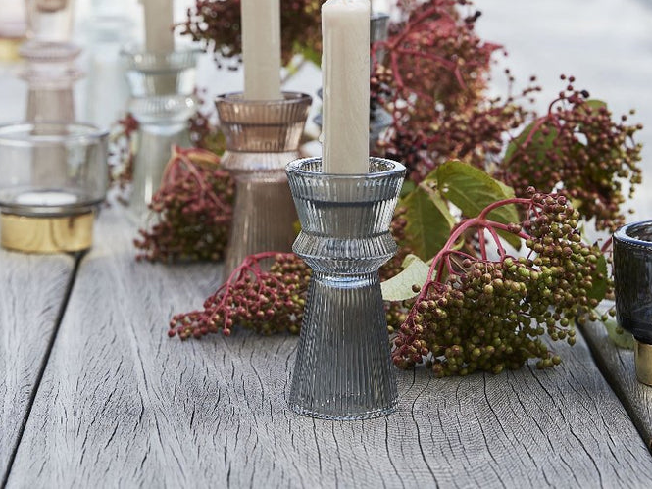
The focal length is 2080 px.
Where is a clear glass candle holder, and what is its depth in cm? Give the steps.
Position in the image: (344, 289)
Edges: (342, 418), (346, 173)
Size in the image = √((346 − 342)² + (418 − 173)²) = 245 px
Physical size ≈ 11.3 cm
Depth = focal length × physical size / size in the image = 2080 × 11.3 / 245 = 95.9 cm
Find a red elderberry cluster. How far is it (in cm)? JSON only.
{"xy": [440, 82], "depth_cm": 117.1}
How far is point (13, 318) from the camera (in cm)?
110.3
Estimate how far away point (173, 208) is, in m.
1.184
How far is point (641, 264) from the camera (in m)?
0.964
